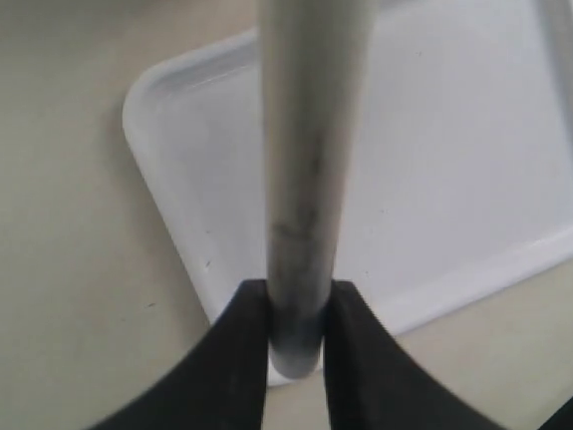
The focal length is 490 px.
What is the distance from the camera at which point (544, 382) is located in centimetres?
33.2

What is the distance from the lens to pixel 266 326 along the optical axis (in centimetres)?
10.3

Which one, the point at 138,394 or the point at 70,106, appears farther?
the point at 138,394

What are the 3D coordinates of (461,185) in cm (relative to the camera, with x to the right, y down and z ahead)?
(10.4, -1.8, 29.0)

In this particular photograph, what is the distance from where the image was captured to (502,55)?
275 millimetres

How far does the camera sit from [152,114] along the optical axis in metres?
0.258

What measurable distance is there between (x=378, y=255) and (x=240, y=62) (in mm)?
136

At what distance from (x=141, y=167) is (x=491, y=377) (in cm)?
25.5

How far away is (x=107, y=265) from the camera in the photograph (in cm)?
27.5

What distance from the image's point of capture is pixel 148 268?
0.912 ft

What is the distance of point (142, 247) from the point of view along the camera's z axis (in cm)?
27.5

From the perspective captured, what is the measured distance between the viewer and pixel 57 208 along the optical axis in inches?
10.40

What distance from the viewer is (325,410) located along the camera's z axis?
313mm

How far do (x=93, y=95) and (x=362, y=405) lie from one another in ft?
0.759

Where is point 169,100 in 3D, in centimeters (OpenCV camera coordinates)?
(-6.1, -6.0, 25.7)

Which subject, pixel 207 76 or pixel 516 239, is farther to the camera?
pixel 516 239

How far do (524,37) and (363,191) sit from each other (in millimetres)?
127

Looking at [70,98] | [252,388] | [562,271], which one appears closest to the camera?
[252,388]

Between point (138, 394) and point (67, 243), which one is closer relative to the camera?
point (67, 243)

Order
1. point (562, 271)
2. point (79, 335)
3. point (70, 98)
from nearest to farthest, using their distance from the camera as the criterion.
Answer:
1. point (70, 98)
2. point (79, 335)
3. point (562, 271)

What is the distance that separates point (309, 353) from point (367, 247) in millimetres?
179

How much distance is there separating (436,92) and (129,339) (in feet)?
0.735

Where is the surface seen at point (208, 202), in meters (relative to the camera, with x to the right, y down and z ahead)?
(-0.043, -0.007, 0.272)
